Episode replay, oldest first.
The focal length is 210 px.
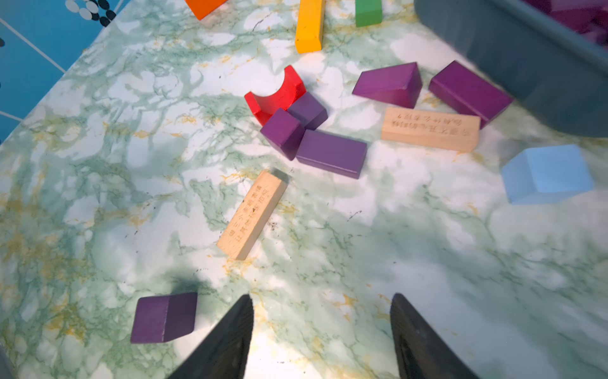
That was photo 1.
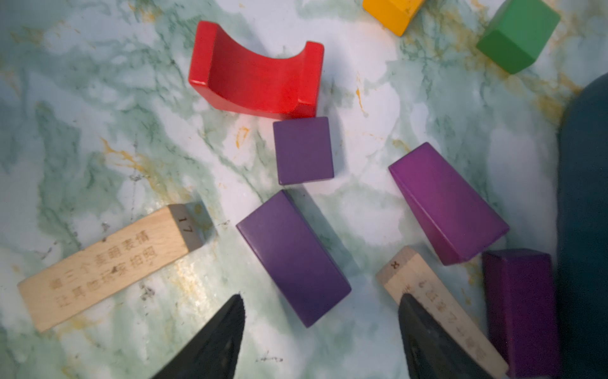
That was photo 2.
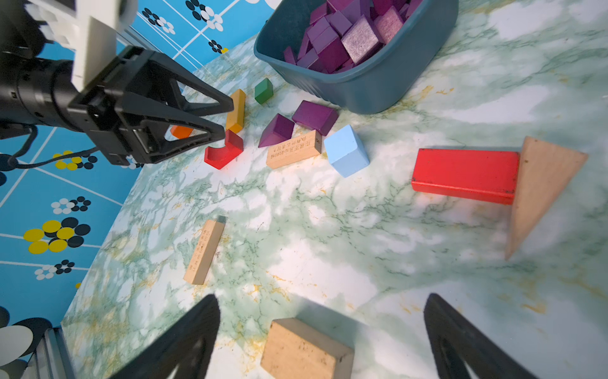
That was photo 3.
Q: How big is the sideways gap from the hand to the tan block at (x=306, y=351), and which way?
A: Left: 7 mm.
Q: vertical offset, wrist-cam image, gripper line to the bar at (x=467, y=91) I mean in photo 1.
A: Up: 73 mm.
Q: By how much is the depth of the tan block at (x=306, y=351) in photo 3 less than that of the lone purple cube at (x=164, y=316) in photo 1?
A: 24 mm.
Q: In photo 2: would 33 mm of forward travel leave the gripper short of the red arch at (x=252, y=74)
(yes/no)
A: Yes.
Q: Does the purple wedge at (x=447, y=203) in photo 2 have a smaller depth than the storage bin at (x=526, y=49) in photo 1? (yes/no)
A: Yes.
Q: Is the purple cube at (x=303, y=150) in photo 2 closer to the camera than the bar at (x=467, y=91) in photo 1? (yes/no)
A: Yes.
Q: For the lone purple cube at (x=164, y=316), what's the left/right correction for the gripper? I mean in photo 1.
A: Left: 119 mm.
